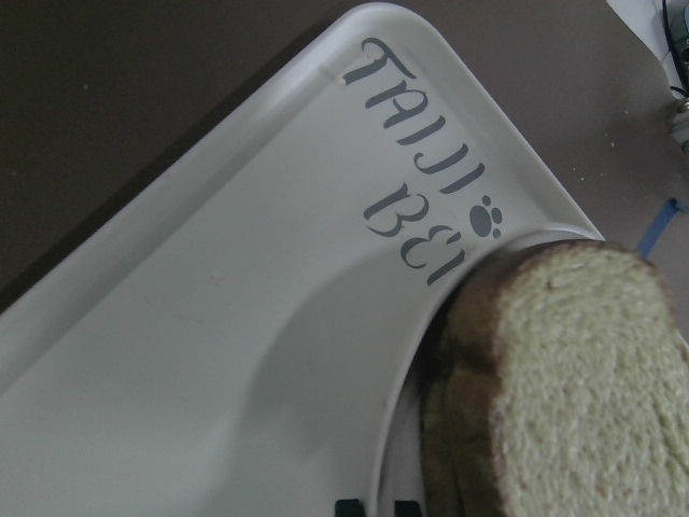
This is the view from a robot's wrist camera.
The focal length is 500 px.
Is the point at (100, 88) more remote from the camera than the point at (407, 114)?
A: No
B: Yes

A: No

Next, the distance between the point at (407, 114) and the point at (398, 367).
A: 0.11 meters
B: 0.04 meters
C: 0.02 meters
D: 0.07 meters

A: 0.11 meters

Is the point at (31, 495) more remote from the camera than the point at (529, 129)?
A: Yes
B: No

B: No

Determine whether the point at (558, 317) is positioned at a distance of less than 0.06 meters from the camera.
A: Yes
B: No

B: No

